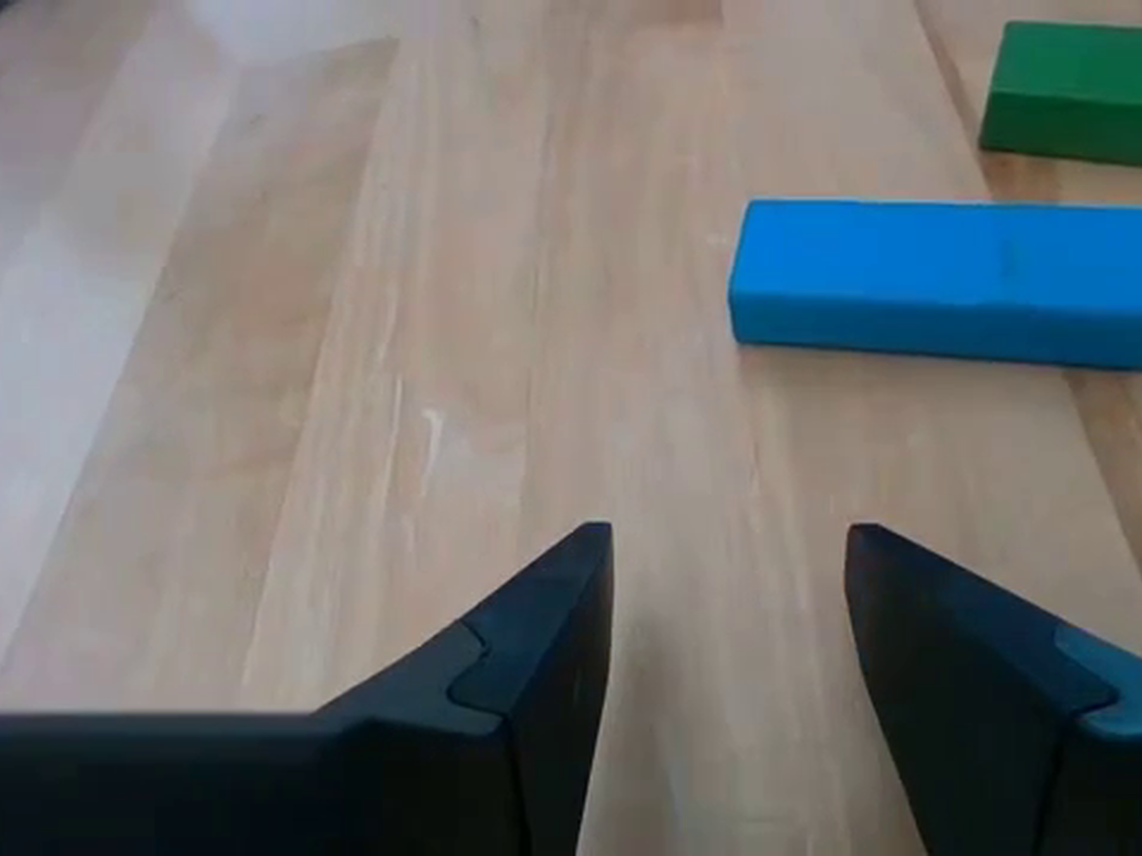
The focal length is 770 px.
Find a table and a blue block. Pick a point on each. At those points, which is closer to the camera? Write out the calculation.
Table: pixel (317, 357), depth ≈ 16.0 cm
Blue block: pixel (971, 284), depth ≈ 12.6 cm
Depths: 12.6 < 16.0
Closer to the camera: blue block
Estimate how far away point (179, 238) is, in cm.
19.0
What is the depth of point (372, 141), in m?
0.198
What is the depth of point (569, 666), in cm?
8.0
